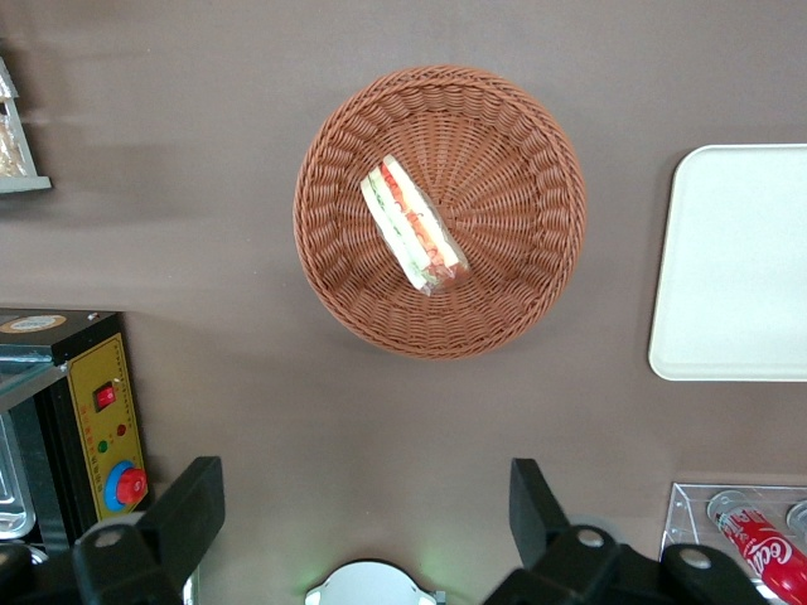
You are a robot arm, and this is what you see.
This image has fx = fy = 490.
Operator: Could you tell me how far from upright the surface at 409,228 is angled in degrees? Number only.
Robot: 47
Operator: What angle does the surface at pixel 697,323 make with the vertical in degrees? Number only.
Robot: 90
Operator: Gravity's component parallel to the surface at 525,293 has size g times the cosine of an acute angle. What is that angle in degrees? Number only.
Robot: 33
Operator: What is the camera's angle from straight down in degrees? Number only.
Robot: 17
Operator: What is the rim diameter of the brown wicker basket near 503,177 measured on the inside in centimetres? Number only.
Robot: 27
